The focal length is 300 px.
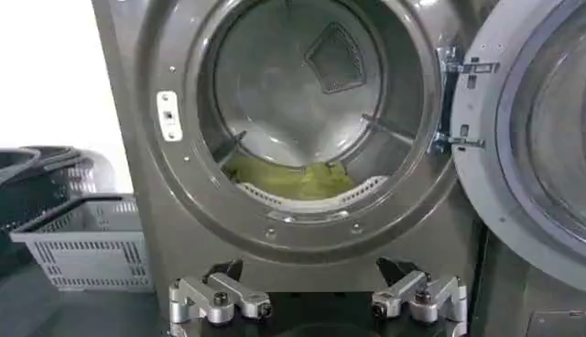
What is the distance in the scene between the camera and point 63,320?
0.034m

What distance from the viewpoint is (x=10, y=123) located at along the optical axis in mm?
52

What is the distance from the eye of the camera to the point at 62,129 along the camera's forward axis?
0.052 m

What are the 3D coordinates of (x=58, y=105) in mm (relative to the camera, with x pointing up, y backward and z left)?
(11, -51, 40)

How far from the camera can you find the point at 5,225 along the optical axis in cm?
4.1

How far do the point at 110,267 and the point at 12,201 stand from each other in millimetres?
18

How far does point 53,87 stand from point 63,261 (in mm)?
31

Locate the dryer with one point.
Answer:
(146, 211)

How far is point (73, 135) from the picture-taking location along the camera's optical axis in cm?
5.3

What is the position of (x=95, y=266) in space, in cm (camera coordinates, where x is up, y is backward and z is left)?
(-1.2, -3.7, 2.5)

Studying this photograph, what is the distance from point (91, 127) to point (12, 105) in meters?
0.013

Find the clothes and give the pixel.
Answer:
(302, 180)

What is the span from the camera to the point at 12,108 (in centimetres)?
5.1

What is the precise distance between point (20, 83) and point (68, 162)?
17 mm

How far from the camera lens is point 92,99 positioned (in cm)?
5.1

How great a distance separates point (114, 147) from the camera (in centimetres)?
5.3
